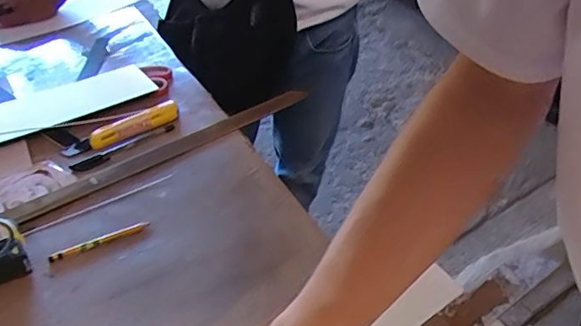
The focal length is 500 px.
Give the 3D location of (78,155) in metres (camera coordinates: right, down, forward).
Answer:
(-0.276, -0.010, 0.656)

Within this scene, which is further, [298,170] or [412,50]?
[412,50]

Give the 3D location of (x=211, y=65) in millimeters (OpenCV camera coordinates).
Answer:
(-130, -160, 821)

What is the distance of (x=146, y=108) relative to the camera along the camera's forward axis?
715mm

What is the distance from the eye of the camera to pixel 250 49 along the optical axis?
31.97 inches

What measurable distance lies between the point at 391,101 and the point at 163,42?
138.5 cm

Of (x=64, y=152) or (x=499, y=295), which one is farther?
(x=64, y=152)

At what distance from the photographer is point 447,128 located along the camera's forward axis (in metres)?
0.34

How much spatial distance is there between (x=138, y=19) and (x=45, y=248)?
550mm

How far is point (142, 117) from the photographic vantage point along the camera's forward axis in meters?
0.70

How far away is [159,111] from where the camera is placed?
0.71m

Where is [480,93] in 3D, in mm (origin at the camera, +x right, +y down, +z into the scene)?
(127, -46, 337)

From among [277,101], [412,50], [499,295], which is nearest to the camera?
[499,295]

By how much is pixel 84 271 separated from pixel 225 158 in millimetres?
220

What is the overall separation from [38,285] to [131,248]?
96 millimetres

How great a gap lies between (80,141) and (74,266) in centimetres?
21.0

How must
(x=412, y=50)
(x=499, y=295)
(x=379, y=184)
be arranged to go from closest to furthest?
1. (x=379, y=184)
2. (x=499, y=295)
3. (x=412, y=50)

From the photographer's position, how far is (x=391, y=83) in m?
2.19

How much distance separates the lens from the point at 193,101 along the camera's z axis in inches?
29.22

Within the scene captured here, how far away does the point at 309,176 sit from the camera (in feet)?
3.87

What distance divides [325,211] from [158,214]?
113.3 centimetres

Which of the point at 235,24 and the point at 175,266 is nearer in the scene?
the point at 175,266

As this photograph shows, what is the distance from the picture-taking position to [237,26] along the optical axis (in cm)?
78.8
